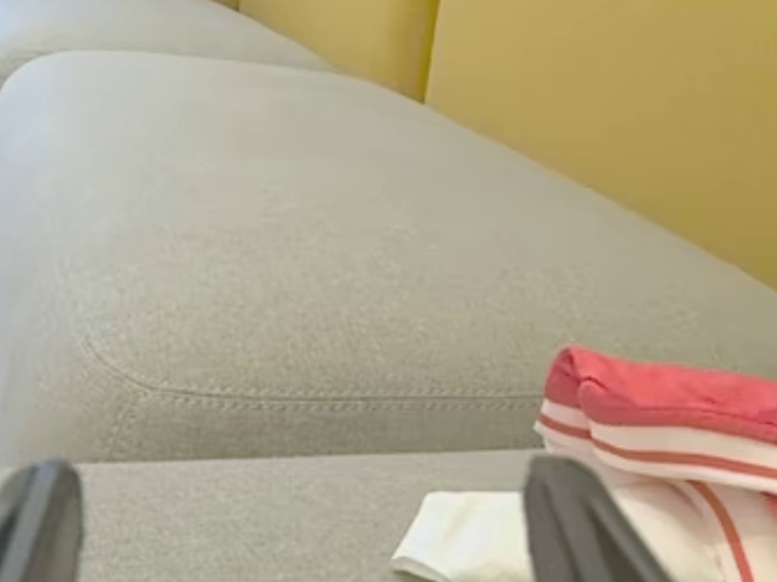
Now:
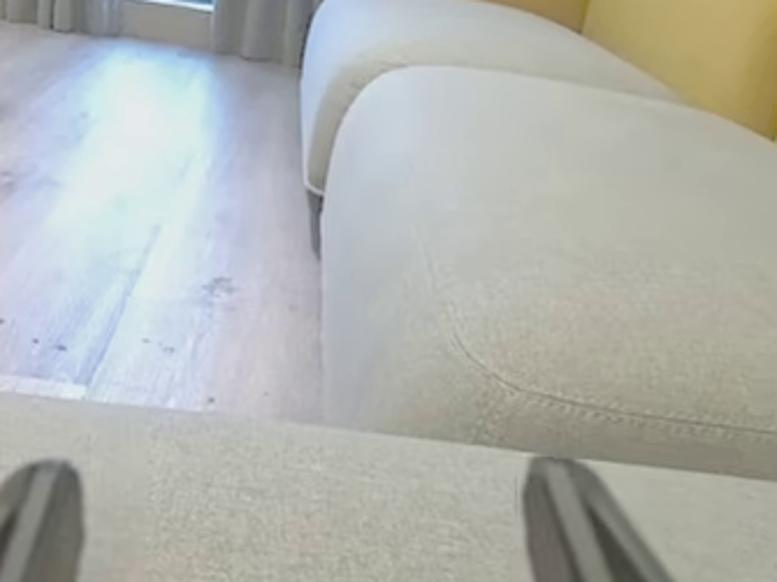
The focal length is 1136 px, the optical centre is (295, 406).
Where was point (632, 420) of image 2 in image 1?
[270, 405]
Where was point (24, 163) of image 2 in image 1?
out of view
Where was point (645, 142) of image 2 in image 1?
[289, 112]
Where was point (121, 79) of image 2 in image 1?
out of view
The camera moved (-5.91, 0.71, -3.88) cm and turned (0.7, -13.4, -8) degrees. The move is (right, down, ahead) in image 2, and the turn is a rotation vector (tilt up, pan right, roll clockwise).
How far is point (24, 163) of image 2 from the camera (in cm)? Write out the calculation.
Match in image 1: out of view, so can't triangulate
Depth by eye ≈ 207.6 cm
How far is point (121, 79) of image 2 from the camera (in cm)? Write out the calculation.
Match in image 1: out of view, so can't triangulate
Depth by eye ≈ 289.9 cm
